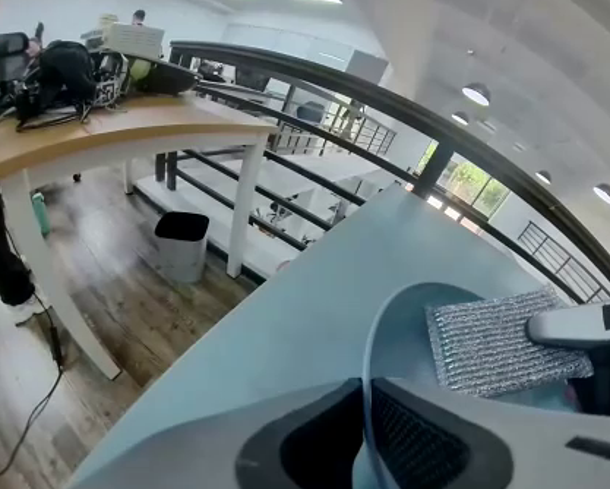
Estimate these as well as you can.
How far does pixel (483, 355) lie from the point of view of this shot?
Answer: 10.9 centimetres
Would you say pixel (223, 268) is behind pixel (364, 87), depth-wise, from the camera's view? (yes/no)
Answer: yes
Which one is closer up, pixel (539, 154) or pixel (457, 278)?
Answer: pixel (457, 278)
